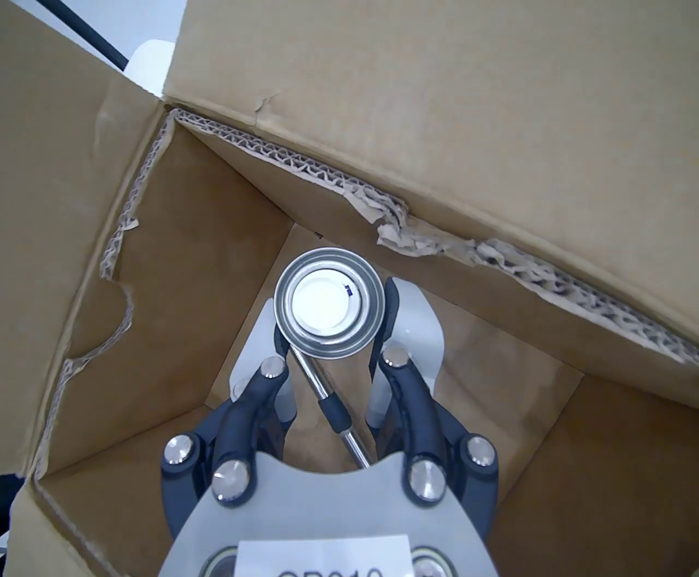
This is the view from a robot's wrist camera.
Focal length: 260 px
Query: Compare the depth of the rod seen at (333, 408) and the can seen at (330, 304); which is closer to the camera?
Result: The can
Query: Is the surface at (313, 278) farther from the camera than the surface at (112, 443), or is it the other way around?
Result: The surface at (112, 443)
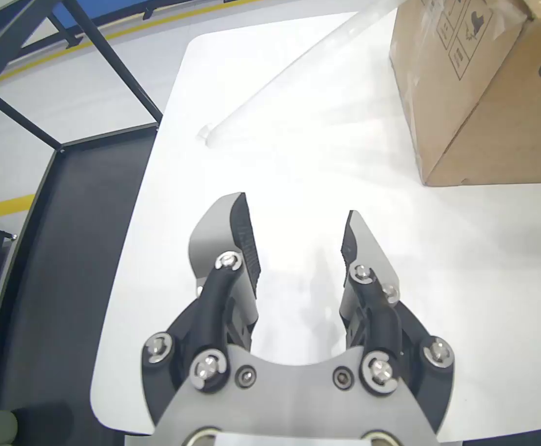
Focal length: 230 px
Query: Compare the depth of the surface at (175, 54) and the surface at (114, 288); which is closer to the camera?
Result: The surface at (114, 288)
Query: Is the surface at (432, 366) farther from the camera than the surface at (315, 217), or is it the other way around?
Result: The surface at (315, 217)
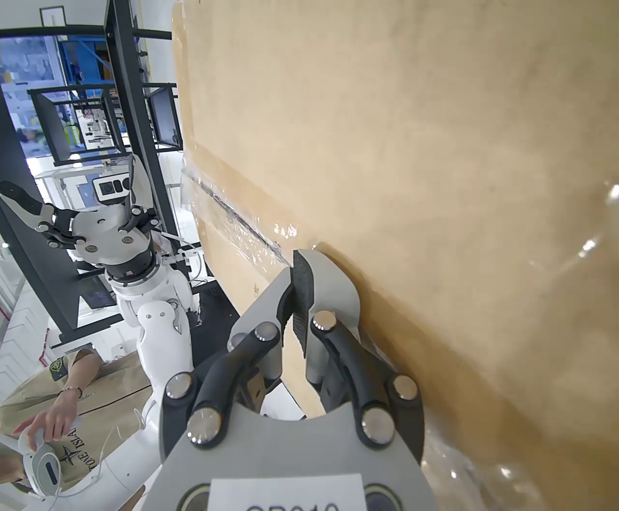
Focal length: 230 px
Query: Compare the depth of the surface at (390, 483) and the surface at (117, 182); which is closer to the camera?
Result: The surface at (390, 483)
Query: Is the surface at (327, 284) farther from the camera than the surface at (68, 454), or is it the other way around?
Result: The surface at (68, 454)
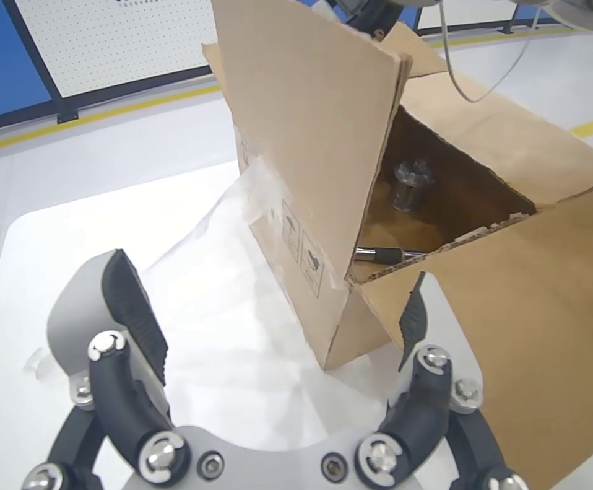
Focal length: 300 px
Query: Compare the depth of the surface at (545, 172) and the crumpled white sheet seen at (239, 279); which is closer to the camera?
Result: The surface at (545, 172)
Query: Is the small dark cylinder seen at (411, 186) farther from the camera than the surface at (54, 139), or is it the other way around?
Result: The surface at (54, 139)
